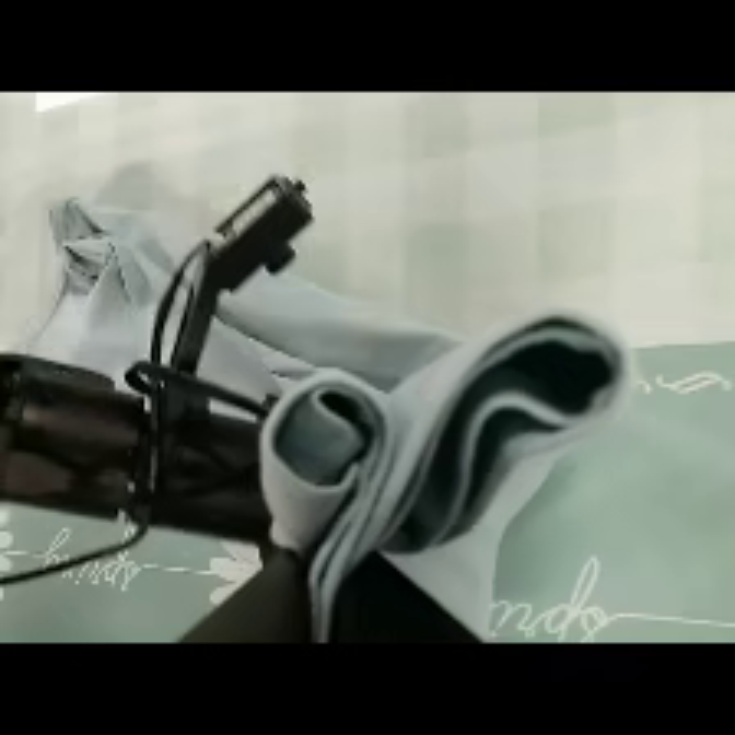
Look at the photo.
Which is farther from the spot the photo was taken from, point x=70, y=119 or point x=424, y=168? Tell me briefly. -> Point x=70, y=119 is farther.
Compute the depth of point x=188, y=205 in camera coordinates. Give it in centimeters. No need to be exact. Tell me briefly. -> About 54 centimetres from the camera.
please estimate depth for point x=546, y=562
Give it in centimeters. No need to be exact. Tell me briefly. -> The depth is 40 centimetres.
